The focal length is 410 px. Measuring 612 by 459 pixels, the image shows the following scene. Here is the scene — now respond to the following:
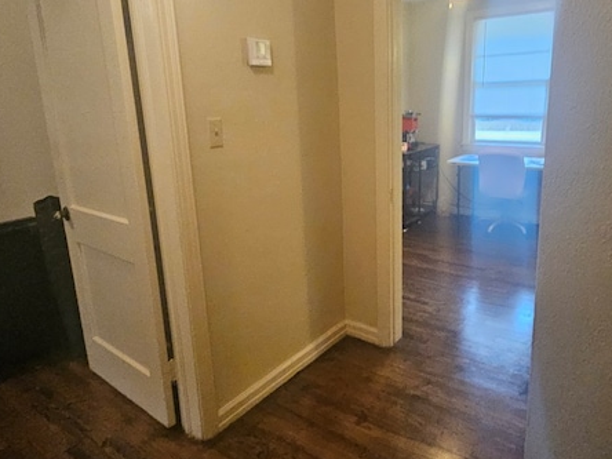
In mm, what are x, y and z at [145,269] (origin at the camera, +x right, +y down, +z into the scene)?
(-636, 153, 1739)

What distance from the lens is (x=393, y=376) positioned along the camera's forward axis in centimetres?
214

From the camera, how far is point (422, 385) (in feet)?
6.76

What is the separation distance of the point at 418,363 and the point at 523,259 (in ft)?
6.07

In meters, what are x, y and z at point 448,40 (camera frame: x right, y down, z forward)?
(1.65, -2.19, 4.45)

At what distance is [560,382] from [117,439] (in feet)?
5.86

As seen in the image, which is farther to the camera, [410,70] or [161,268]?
[410,70]

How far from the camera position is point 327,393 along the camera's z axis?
6.82 ft

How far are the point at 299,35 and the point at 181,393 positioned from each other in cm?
169

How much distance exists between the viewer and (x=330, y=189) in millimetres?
2244

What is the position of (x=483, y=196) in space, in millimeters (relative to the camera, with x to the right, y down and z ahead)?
(1907, -359, 4217)

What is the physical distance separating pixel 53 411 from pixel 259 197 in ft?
4.65

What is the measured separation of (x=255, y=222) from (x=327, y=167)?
21.7 inches

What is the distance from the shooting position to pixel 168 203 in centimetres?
159

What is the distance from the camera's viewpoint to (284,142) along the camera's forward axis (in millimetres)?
1949

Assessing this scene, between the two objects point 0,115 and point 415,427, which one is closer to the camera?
point 415,427

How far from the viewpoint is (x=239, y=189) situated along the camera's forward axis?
180cm

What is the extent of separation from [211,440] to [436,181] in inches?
158

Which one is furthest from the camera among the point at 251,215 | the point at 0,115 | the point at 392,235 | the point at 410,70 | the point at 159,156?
the point at 410,70

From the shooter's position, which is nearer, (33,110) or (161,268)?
(161,268)

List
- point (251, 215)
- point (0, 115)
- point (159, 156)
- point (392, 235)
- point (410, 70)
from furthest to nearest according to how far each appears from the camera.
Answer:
1. point (410, 70)
2. point (0, 115)
3. point (392, 235)
4. point (251, 215)
5. point (159, 156)

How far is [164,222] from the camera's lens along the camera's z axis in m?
1.62

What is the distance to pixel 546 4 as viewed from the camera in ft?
12.3
